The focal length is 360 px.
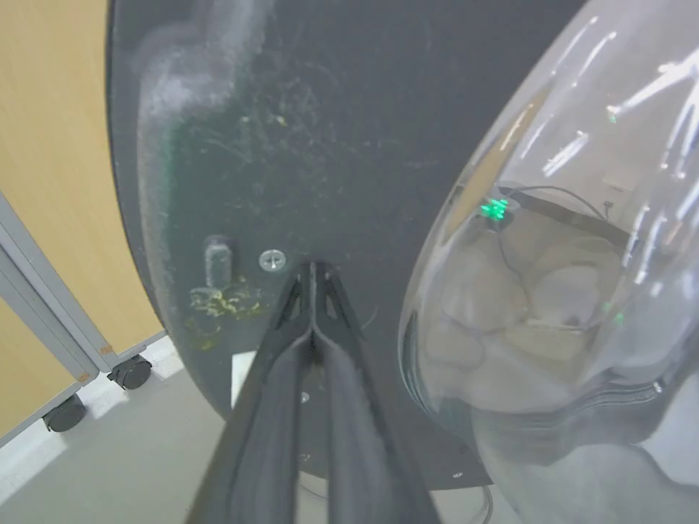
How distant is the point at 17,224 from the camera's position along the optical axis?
31.5 cm

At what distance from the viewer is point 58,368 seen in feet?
1.447

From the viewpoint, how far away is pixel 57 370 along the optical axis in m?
0.442

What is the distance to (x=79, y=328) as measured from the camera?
422mm

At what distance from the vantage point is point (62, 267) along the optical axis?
1.198 ft

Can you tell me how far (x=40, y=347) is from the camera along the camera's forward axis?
1.332 feet

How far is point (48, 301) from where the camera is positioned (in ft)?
1.241

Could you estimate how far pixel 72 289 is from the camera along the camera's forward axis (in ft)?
1.270
